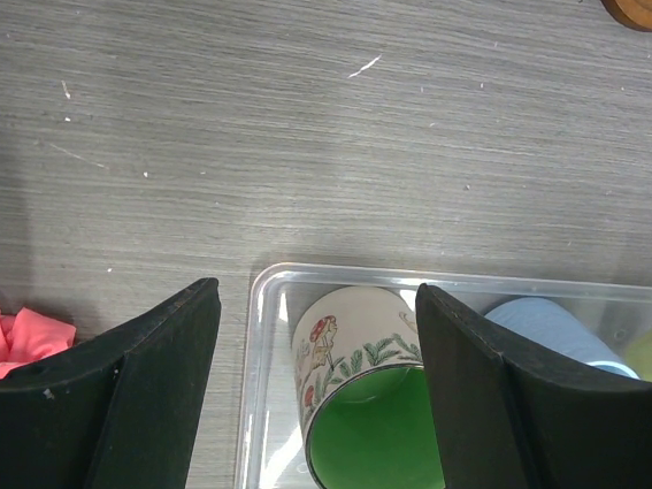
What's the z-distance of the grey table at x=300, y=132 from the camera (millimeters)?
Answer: 300mm
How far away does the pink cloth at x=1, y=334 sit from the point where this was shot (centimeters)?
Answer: 29.1cm
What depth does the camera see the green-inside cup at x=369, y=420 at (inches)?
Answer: 13.1in
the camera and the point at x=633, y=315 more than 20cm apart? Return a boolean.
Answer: true
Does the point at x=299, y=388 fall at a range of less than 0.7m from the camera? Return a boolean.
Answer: true
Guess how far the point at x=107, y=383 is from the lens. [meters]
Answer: 0.072m
